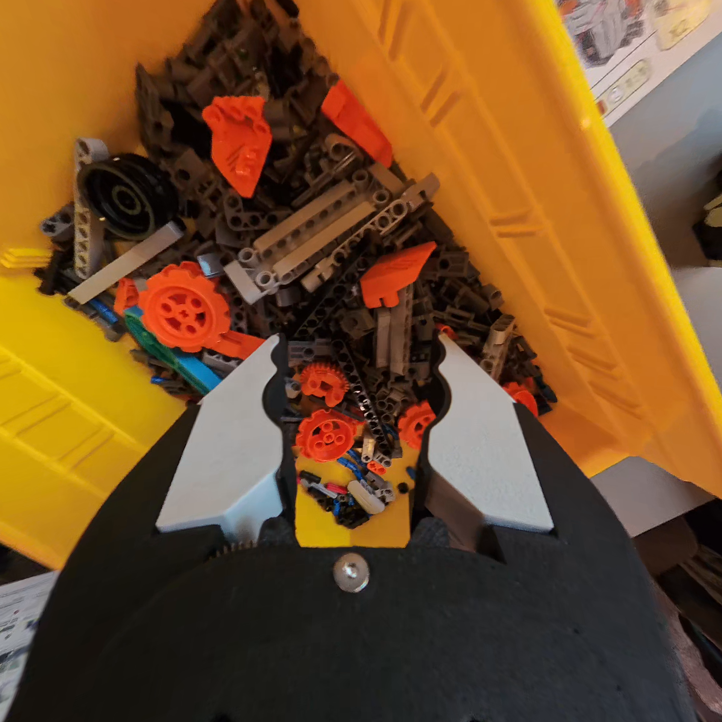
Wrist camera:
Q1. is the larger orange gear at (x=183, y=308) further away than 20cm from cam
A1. no

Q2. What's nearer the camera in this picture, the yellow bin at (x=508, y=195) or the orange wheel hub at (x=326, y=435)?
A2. the yellow bin

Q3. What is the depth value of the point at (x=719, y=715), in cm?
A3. 153.9cm

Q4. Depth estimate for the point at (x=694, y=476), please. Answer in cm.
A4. 12.9cm

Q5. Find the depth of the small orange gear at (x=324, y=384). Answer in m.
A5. 0.180m

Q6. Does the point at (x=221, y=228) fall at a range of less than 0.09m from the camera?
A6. no

